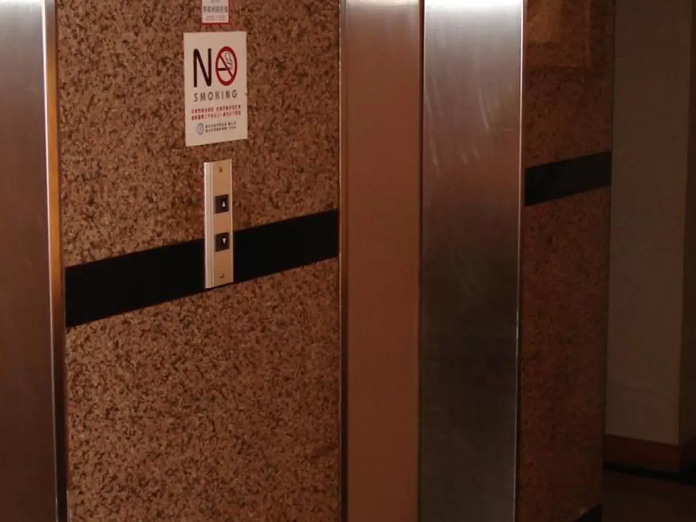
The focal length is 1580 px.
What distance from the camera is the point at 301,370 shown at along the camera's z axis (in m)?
3.53

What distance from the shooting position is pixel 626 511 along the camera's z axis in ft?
18.7

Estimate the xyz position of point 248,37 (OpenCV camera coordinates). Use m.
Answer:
(-0.21, -0.46, 3.26)

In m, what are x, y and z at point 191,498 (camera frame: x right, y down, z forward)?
(-0.32, 0.48, 3.21)

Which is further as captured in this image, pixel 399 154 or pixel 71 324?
pixel 399 154

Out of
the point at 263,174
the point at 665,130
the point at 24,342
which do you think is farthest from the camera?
the point at 665,130

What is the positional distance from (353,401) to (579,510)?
112 cm

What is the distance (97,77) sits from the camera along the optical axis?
2841 mm

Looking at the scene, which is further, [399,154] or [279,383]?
[399,154]

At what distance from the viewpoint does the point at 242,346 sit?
3328 millimetres

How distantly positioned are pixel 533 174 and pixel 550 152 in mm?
129

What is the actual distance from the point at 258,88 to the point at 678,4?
300cm

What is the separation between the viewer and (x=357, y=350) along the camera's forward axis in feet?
14.4

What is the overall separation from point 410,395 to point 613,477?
172 cm

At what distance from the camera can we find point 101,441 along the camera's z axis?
2940mm

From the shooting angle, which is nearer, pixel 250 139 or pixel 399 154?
pixel 250 139

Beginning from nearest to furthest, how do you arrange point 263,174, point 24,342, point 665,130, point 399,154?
point 24,342, point 263,174, point 399,154, point 665,130

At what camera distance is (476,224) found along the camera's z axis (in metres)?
4.58

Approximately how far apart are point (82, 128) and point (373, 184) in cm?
166

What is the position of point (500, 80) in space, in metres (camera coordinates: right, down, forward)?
(0.43, -0.51, 4.48)

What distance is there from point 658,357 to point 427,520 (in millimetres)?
1745

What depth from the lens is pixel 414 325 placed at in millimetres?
4650

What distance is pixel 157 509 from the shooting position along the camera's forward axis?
3105mm
